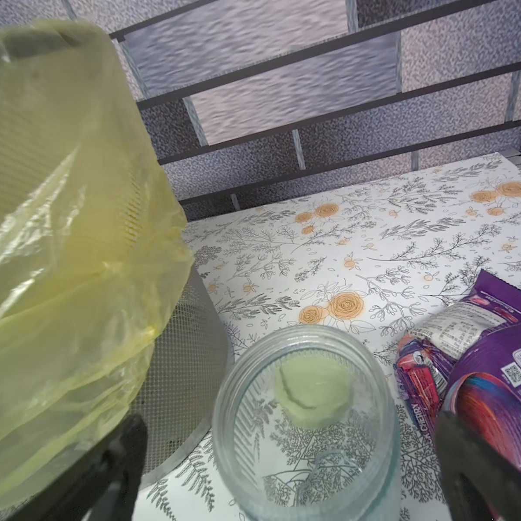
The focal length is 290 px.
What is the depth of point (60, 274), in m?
0.127
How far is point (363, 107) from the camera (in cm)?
51.2
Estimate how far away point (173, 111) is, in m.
0.525
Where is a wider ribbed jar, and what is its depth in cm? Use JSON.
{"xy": [295, 478], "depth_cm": 22.1}
